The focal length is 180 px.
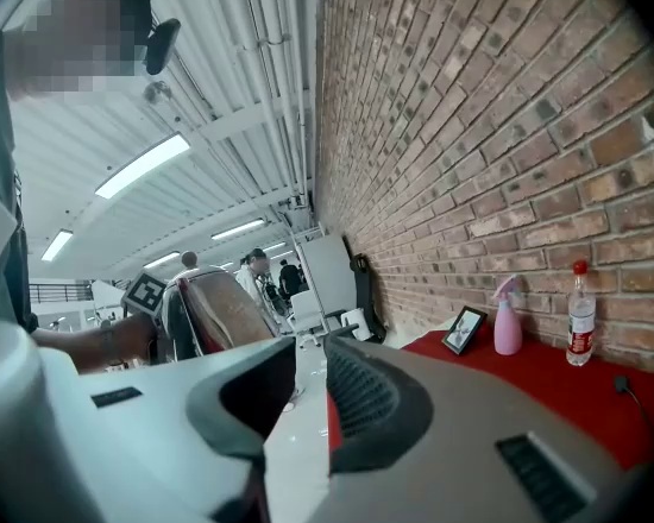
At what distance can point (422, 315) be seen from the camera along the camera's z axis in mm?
1008

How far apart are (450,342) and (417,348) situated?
120 mm

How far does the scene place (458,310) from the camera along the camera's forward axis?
26.87 inches

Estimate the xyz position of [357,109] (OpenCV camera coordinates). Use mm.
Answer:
(182, -816, 798)

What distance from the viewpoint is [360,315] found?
1.52 meters

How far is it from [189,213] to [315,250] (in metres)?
2.65

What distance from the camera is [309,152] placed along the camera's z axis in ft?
6.83

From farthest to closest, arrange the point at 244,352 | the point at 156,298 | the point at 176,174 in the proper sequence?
the point at 176,174, the point at 156,298, the point at 244,352

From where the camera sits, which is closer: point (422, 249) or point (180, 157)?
point (422, 249)

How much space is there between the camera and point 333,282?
2065 millimetres

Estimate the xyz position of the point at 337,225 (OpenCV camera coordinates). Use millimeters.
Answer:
(141, -495, 2445)

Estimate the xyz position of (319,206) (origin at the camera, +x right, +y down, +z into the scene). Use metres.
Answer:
(-0.135, -1.018, 3.236)

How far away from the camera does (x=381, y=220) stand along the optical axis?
1126mm

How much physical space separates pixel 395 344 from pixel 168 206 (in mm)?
3800

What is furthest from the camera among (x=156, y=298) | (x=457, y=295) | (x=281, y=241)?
(x=281, y=241)

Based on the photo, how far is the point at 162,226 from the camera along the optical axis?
2718mm

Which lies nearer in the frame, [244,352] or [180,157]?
[244,352]

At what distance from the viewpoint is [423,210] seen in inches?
27.67

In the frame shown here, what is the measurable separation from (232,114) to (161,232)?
308.6 centimetres

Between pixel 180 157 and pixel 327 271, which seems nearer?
pixel 180 157

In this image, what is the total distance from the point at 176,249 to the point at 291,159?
3.44m

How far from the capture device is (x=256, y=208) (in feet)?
10.86

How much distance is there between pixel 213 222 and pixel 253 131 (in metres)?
2.17
